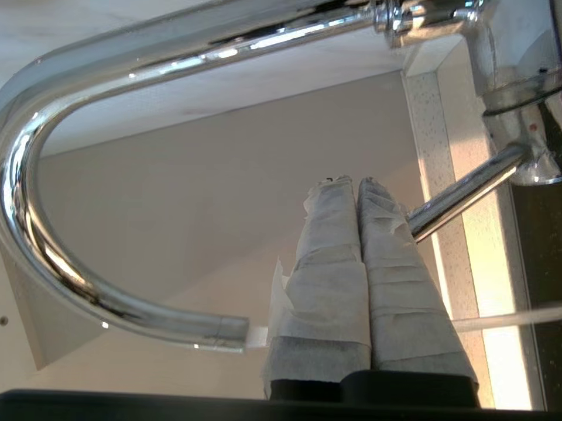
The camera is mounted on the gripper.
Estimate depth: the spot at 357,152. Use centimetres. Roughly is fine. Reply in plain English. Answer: The depth of the spot at 357,152 is 57 cm.
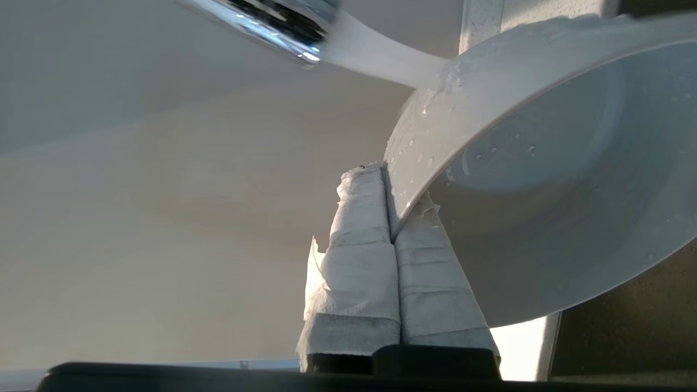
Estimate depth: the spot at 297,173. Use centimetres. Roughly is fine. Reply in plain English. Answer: The depth of the spot at 297,173 is 46 cm.
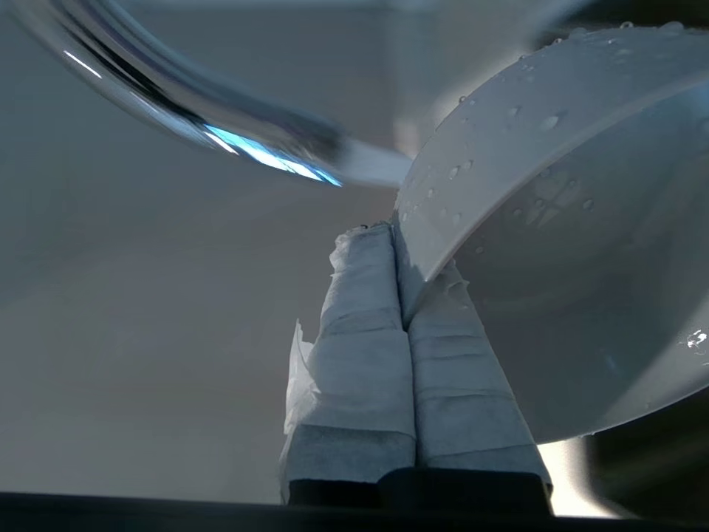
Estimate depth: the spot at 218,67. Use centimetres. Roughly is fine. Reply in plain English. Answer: The depth of the spot at 218,67 is 49 cm.
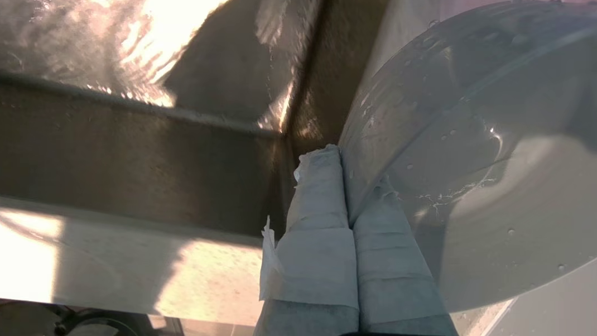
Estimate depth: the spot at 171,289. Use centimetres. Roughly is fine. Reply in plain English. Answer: The depth of the spot at 171,289 is 34 cm.
